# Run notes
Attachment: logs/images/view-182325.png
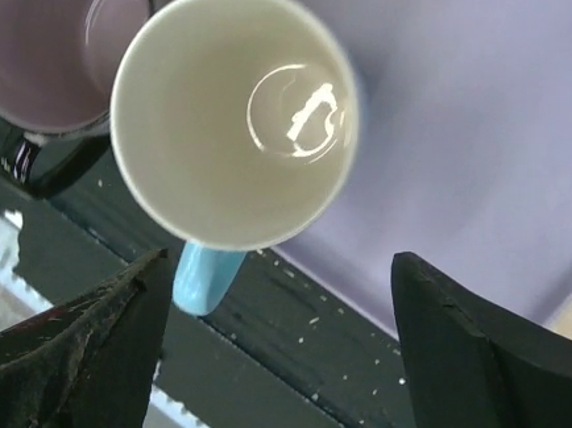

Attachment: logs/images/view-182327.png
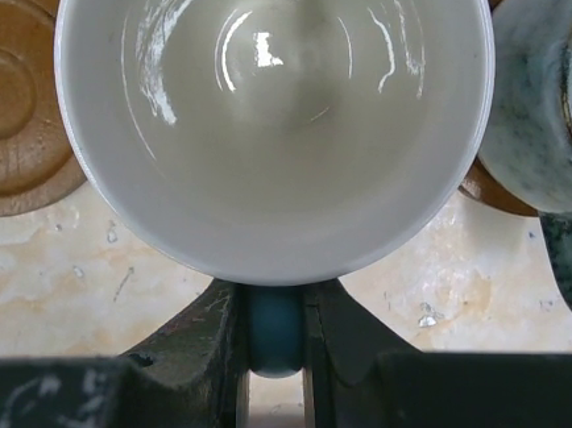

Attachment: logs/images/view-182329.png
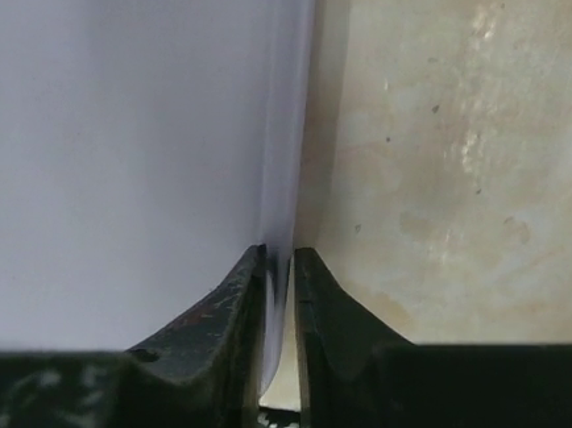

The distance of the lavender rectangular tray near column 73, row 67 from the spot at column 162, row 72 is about 2.5 cm.
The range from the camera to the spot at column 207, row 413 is 4.8 cm.
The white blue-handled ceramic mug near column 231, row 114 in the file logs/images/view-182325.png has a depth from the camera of 24.4 cm.
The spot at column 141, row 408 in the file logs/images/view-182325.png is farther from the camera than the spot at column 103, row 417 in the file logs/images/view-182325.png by 2.5 cm.
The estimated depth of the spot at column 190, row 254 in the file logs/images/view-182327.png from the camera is 10.7 cm.
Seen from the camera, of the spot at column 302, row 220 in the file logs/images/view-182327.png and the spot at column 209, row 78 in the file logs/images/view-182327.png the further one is the spot at column 209, row 78 in the file logs/images/view-182327.png.
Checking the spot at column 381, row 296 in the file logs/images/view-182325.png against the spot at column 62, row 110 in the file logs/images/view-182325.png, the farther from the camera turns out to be the spot at column 381, row 296 in the file logs/images/view-182325.png.
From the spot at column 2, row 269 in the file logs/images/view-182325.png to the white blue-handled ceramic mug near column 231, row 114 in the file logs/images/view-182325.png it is 18.3 cm.
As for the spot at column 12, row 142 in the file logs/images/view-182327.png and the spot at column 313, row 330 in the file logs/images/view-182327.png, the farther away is the spot at column 12, row 142 in the file logs/images/view-182327.png.
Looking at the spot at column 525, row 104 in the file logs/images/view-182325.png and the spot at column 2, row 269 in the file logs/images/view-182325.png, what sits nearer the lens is the spot at column 525, row 104 in the file logs/images/view-182325.png.
